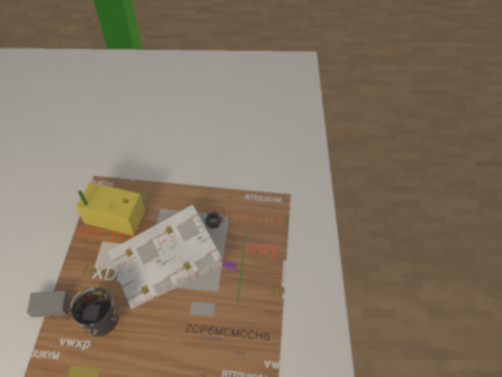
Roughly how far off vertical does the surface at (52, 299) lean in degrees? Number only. 90
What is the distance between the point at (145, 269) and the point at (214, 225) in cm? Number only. 14
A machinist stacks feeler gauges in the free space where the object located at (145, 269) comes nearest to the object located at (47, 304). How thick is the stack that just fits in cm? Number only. 8
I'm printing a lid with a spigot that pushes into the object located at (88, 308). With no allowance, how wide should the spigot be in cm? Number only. 6
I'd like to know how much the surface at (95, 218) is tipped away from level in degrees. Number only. 90
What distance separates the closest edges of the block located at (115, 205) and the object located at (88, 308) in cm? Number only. 12
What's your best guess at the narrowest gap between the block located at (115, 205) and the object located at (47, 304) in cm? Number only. 13
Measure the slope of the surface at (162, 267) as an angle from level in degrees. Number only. 11
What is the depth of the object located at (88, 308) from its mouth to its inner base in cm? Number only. 5
